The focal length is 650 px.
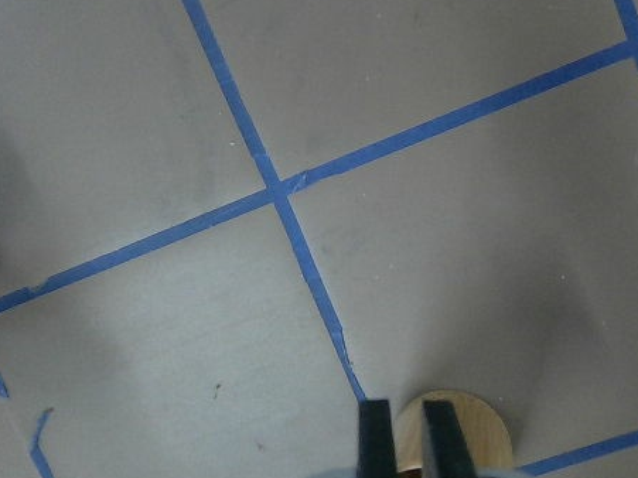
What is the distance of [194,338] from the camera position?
0.46 meters

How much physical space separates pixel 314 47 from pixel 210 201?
0.12 metres

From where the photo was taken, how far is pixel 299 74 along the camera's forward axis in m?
0.41

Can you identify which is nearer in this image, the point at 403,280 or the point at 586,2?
the point at 586,2

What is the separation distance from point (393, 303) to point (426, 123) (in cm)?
12.0

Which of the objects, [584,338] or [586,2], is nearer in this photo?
[586,2]

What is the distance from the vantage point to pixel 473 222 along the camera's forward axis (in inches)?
16.21

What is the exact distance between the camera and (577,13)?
1.221ft

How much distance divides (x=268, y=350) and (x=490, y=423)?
15.5 centimetres

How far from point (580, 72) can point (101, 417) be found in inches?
15.82

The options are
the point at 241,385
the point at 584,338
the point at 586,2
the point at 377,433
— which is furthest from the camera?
the point at 241,385

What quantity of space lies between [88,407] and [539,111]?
0.37 meters

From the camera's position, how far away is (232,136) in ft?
1.39

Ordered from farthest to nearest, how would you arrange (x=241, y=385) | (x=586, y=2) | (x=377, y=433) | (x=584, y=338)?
(x=241, y=385)
(x=584, y=338)
(x=586, y=2)
(x=377, y=433)

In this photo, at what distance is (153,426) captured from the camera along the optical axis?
48.3 cm

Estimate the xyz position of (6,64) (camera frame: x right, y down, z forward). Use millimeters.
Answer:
(-205, -115, 436)

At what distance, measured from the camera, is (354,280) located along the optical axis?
433 mm

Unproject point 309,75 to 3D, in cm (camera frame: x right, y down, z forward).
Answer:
(-0.6, -10.3, 40.7)

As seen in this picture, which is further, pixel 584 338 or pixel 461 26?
pixel 584 338

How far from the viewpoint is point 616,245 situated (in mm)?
401

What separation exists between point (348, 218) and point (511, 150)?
4.39 inches

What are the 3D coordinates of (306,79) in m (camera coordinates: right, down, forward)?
(-0.008, -0.100, 0.407)

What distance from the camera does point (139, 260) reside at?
45.5 cm
